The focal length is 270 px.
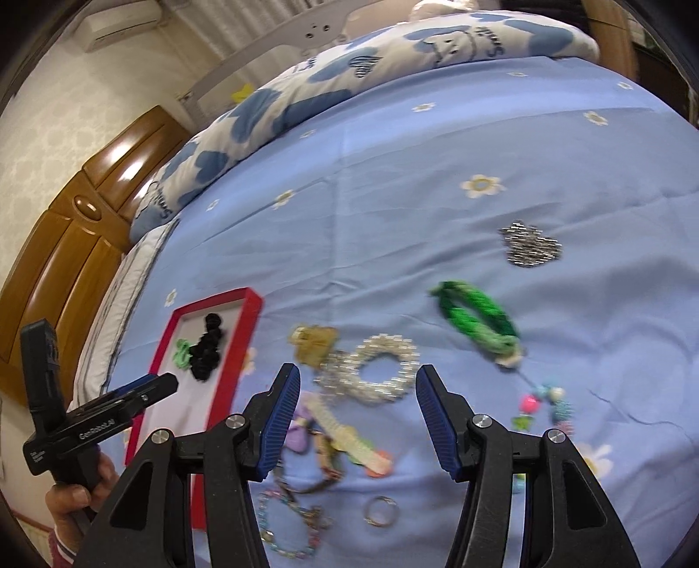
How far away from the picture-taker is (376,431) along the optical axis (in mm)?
176

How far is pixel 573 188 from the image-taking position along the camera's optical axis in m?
0.20

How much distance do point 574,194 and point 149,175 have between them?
1665 millimetres

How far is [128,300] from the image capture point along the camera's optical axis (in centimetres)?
59.2

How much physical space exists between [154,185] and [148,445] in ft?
4.01

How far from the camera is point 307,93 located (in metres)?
0.61

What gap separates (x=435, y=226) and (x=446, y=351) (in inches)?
5.34

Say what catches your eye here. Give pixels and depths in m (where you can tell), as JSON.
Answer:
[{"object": "pearl scrunchie", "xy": [380, 372], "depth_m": 0.204}, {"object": "light green hair tie", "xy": [183, 352]}, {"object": "purple clip", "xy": [297, 433], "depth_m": 0.187}, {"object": "green bracelet", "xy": [475, 320]}, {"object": "ring", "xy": [382, 509]}, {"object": "red-rimmed box", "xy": [250, 319], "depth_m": 0.298}]

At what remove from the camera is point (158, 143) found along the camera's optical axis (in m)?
1.06

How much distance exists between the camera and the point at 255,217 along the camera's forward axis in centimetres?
46.3

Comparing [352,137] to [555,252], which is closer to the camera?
[555,252]

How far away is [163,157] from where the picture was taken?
3.596ft

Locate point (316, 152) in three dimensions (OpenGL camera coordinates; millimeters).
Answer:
(-83, 313, -507)

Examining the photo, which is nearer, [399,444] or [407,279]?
[399,444]

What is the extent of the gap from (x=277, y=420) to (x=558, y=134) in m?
0.46

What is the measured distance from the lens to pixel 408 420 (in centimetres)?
17.3

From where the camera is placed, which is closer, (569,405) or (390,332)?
(569,405)

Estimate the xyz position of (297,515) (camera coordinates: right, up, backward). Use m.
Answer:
(-0.045, -0.168, -0.157)
